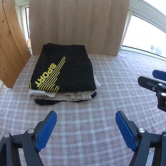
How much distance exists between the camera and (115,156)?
0.661 feet

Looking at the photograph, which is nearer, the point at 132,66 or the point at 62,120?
the point at 62,120

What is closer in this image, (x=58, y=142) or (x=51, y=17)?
(x=58, y=142)

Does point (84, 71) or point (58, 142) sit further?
point (84, 71)

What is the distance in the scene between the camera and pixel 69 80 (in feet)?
1.014

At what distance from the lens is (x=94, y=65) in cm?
47.0

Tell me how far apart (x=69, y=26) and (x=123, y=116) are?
0.498m

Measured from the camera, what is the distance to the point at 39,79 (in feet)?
0.960

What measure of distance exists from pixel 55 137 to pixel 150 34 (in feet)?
3.012

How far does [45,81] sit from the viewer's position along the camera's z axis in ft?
0.963

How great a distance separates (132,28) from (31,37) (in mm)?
692

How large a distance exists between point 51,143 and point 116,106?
0.255 m

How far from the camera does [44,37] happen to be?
0.457 meters

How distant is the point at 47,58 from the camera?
35.5 centimetres

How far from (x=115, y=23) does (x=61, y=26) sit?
0.296 meters

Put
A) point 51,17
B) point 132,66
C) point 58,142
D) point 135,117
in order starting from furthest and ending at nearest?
point 132,66 > point 51,17 > point 135,117 > point 58,142

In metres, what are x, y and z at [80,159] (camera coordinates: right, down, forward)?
(-0.009, 0.212, 0.195)

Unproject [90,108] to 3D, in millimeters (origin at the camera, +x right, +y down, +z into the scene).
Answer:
(24, 87, 309)

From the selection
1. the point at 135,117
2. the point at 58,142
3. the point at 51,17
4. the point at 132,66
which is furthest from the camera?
the point at 132,66

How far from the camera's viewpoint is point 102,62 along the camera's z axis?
49.8cm

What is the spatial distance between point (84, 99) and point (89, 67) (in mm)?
122

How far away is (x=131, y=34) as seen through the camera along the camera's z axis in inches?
22.73

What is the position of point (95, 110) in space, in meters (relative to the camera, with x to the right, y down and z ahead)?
(0.041, 0.093, 0.306)
